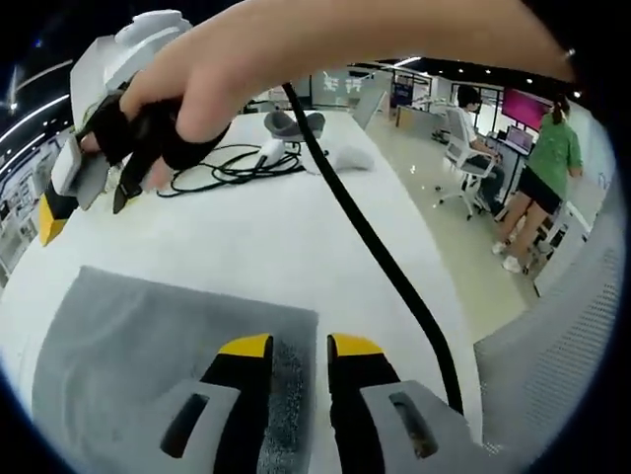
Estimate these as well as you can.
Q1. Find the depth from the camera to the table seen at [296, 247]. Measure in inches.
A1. 8.3 in

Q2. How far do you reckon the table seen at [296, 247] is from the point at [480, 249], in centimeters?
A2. 199.7 cm

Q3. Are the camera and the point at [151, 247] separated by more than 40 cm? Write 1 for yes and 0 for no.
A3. 0

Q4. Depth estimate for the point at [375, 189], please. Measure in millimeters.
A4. 313 mm

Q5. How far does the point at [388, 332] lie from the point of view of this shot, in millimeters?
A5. 140 mm

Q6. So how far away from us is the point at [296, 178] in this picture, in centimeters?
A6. 34.0 cm

